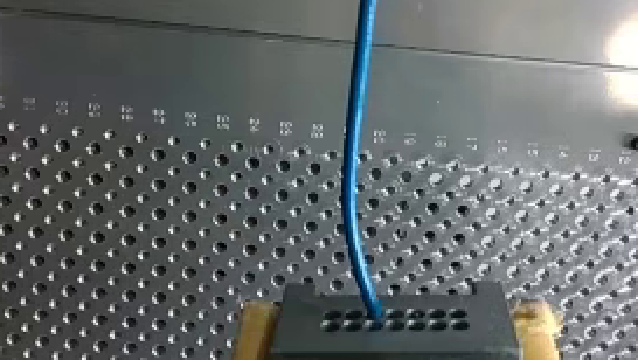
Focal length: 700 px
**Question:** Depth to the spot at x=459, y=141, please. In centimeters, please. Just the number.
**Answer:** 45.6

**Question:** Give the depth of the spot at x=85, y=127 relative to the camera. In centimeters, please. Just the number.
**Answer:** 47.2

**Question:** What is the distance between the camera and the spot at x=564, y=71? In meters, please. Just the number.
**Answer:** 0.440

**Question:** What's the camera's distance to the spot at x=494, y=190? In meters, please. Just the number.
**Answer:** 0.462

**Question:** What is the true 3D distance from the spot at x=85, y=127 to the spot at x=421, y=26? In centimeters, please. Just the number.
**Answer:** 22.4

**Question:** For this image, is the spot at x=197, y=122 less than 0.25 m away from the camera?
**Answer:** nope

